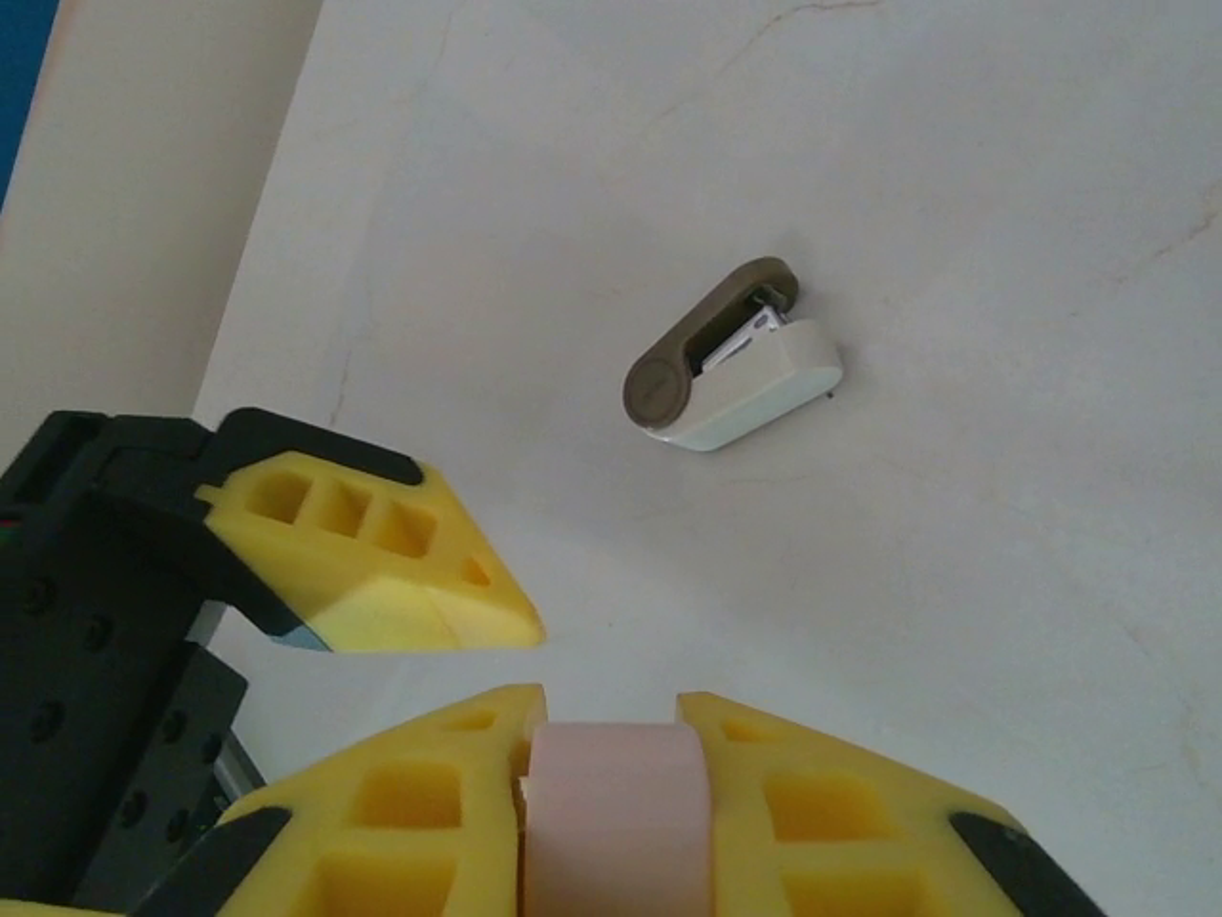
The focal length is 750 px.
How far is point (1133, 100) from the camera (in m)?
0.189
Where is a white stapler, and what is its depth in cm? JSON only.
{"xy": [736, 363], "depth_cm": 22.3}
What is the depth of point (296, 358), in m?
0.464
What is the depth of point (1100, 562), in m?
0.177
